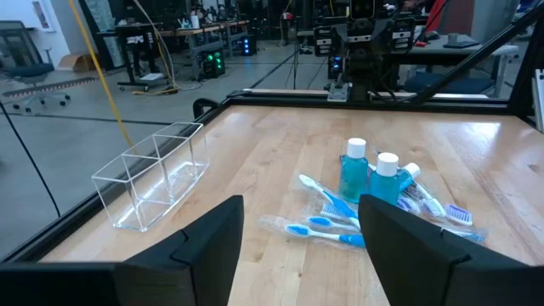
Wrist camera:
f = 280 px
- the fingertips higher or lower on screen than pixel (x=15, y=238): higher
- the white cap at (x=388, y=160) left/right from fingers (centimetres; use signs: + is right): +11.9
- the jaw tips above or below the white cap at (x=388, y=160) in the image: below
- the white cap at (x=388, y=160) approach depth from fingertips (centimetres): 19.6
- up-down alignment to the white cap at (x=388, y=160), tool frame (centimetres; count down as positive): +5.6
